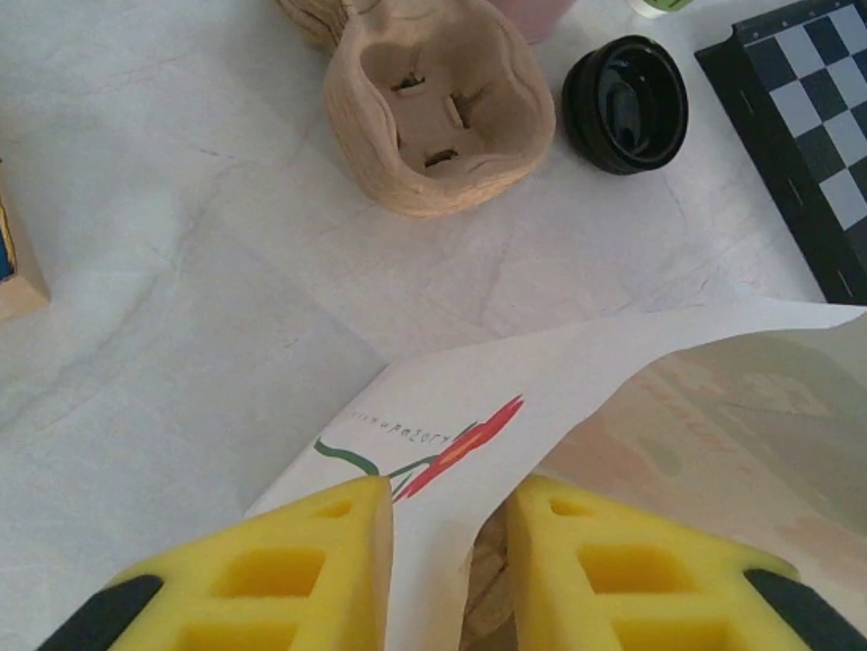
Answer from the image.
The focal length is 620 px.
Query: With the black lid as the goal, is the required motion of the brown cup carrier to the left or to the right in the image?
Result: Right.
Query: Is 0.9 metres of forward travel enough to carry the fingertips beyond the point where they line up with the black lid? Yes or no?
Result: Yes.
